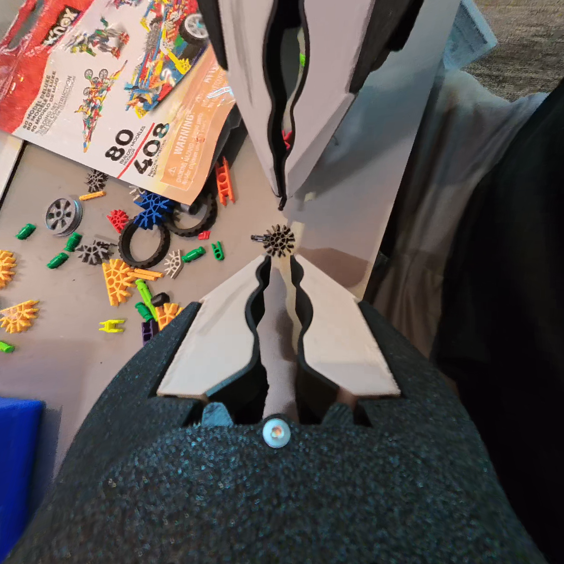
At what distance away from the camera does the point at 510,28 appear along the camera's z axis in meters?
0.861

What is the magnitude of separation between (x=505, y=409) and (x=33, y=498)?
345 millimetres

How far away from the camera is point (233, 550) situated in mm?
37

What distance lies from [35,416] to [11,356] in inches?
2.59

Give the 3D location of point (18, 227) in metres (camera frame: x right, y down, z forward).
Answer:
(-0.258, -0.053, 0.233)

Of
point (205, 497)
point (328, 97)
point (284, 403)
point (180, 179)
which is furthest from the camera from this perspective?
point (180, 179)

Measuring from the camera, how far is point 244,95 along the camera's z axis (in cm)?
11.3

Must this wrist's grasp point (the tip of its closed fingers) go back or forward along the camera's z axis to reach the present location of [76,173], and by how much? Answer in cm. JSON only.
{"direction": "forward", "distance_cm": 7.5}

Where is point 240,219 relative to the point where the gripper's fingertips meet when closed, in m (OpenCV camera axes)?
(-0.032, -0.032, 0.028)

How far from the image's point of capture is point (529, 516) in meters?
0.152

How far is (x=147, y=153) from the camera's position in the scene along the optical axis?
0.200 m

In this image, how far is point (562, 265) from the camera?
121 millimetres

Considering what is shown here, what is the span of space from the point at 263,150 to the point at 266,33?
44 mm

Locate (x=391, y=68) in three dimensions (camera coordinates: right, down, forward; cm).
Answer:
(7.9, -15.3, 17.0)

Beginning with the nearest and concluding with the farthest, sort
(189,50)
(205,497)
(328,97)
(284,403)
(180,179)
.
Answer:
1. (205,497)
2. (328,97)
3. (284,403)
4. (180,179)
5. (189,50)

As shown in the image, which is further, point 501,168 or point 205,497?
point 501,168

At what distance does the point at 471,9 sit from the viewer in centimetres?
41.2

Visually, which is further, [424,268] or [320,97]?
[424,268]

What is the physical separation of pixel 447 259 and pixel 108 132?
34.5 centimetres

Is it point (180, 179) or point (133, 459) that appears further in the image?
point (180, 179)

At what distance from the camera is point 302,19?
87 millimetres

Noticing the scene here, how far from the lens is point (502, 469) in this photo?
0.548 ft

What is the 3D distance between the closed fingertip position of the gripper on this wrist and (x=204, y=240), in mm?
70

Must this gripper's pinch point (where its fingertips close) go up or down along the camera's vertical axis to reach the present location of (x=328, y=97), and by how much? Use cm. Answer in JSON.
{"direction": "up", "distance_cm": 6.2}

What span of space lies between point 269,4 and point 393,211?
0.215m

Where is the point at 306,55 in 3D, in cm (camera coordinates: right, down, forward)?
(1.0, -9.1, 9.4)

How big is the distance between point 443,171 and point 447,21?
120mm
